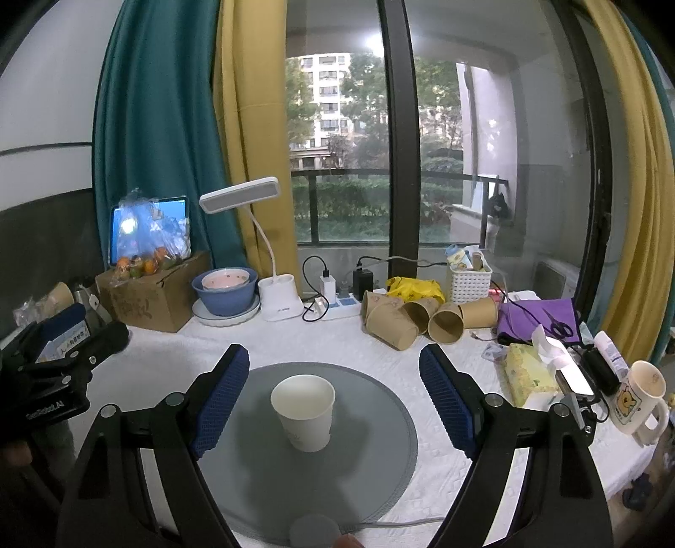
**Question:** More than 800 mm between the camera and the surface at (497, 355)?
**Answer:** No

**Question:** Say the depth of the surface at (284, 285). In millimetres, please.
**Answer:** Its depth is about 615 mm.

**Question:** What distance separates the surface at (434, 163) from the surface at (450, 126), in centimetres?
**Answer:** 12.4 cm

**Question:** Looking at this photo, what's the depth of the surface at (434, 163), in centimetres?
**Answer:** 61.8 cm.

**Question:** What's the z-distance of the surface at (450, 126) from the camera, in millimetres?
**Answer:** I'd estimate 578 mm.

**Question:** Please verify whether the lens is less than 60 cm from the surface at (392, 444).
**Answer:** Yes

